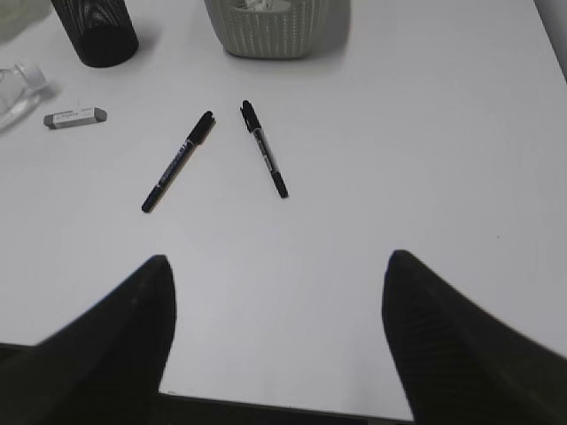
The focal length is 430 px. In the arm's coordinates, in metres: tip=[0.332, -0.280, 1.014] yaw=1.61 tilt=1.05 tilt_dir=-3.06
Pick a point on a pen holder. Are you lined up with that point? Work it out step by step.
Pen holder: pixel (282, 34)
Where the gripper would land, going straight down: (300, 420)
Gap right in the image ≈ -0.005 m
Gap up in the image ≈ 0.386 m
Image right, in the arm's axes = (cos(yaw), sin(yaw)) = (cos(1.61), sin(1.61)) = (-0.039, 0.999)
Image up, in the arm's axes = (-sin(yaw), cos(yaw)) = (-0.999, -0.039)
Move = gap right * image right + gap up * image up = -0.005 * (-0.039, 0.999) + 0.386 * (-0.999, -0.039) = (-0.385, -0.020) m
Target = tip + move = (0.332, -0.280) + (-0.385, -0.020) = (-0.053, -0.300) m
Length of the move = sqrt((-0.385)^2 + (-0.020)^2) = 0.386 m
Lined up (within 0.02 m)? 0.386 >= 0.02, so no
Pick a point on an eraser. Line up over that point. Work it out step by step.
Eraser: pixel (87, 115)
Where the gripper would land, going straight down: (300, 420)
Gap right in the image ≈ -0.220 m
Gap up in the image ≈ 0.303 m
Image right, in the arm's axes = (cos(yaw), sin(yaw)) = (cos(1.61), sin(1.61)) = (-0.039, 0.999)
Image up, in the arm's axes = (-sin(yaw), cos(yaw)) = (-0.999, -0.039)
Move = gap right * image right + gap up * image up = -0.220 * (-0.039, 0.999) + 0.303 * (-0.999, -0.039) = (-0.294, -0.232) m
Target = tip + move = (0.332, -0.280) + (-0.294, -0.232) = (0.038, -0.512) m
Length of the move = sqrt((-0.294)^2 + (-0.232)^2) = 0.375 m
Lined up before moving (within 0.02 m)? 0.375 >= 0.02, so no
